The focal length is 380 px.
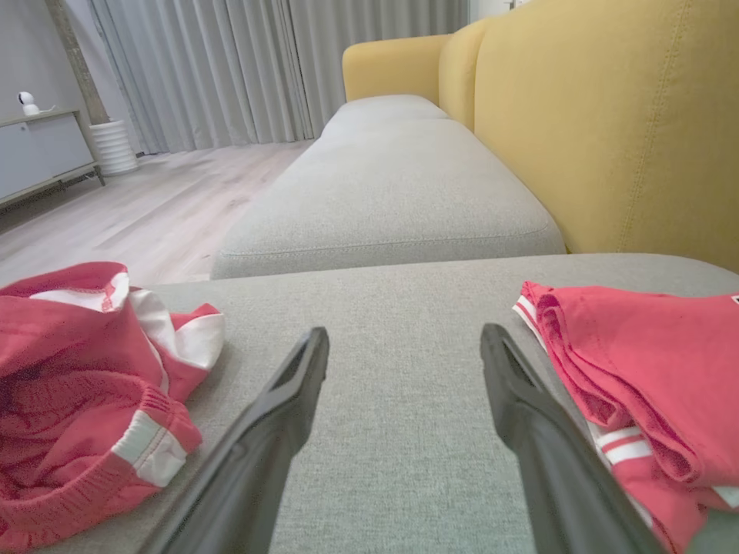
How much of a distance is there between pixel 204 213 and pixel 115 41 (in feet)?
8.309

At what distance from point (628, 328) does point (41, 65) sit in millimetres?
3738

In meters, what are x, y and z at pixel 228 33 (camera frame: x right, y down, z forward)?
(-1.136, -1.967, 3.267)

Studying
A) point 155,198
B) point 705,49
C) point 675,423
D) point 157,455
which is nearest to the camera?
point 675,423

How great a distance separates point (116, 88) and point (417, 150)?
12.068 feet

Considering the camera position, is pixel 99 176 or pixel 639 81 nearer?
pixel 639 81

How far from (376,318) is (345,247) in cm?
27.6

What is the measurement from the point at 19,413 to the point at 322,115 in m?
3.623

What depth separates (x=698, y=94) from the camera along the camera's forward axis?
0.395 m

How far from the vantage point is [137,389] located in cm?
19.7

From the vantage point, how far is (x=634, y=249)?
1.621ft

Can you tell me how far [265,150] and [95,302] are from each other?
3341 mm

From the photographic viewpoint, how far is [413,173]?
0.728m

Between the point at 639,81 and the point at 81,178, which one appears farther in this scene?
the point at 81,178

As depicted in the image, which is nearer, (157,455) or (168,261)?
(157,455)

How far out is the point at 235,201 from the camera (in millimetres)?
2031

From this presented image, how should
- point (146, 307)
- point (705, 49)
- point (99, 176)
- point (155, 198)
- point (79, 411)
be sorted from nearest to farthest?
point (79, 411) → point (146, 307) → point (705, 49) → point (155, 198) → point (99, 176)

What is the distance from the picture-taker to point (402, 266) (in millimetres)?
408

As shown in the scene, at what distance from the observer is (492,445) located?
0.617 feet

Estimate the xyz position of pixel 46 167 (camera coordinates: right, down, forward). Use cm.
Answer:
(-186.0, -63.1, 231.7)

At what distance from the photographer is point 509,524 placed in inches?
6.06

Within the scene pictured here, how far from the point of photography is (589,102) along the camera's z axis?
0.537m

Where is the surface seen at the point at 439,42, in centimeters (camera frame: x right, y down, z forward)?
(43.6, -145.5, 242.5)
